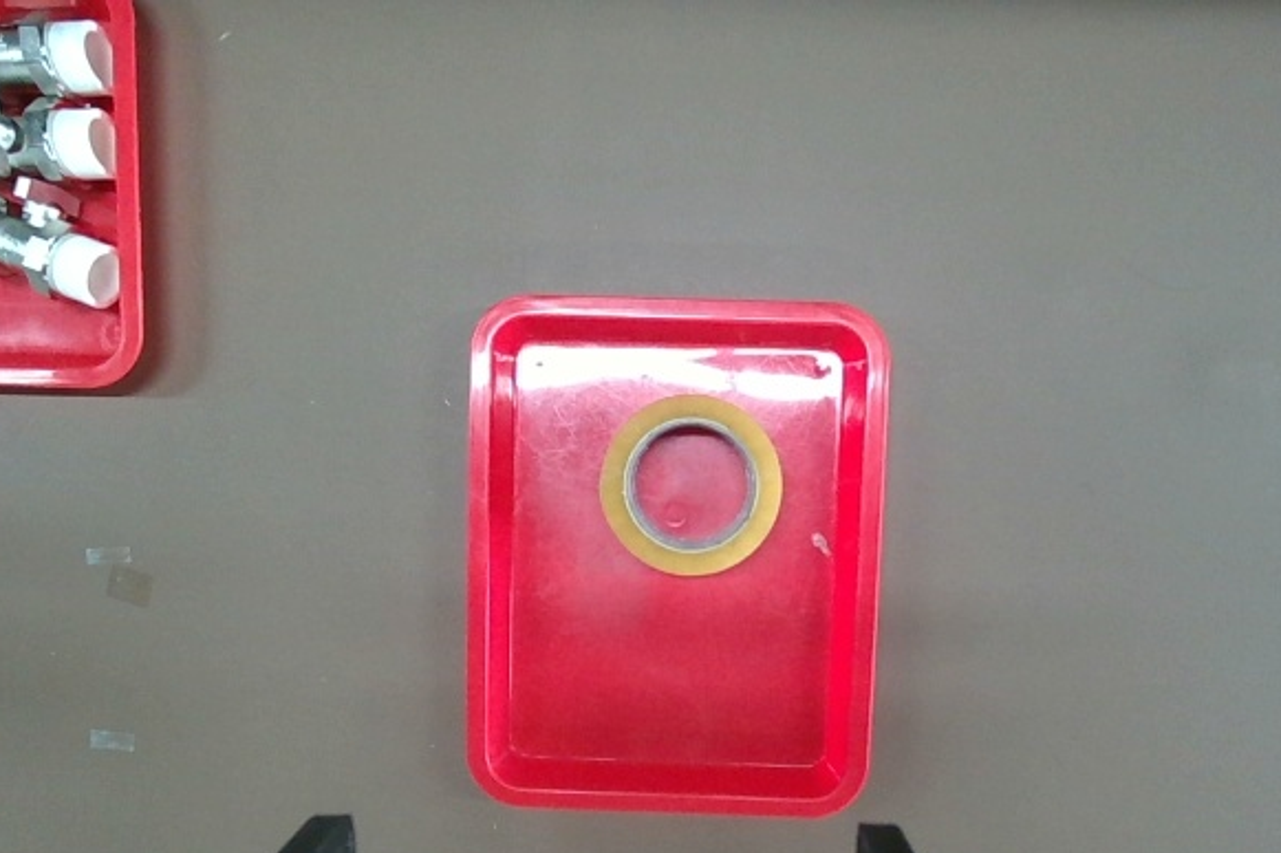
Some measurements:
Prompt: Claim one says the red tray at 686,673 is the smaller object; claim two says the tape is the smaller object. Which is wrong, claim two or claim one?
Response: claim one

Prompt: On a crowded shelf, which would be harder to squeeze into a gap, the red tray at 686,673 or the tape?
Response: the red tray

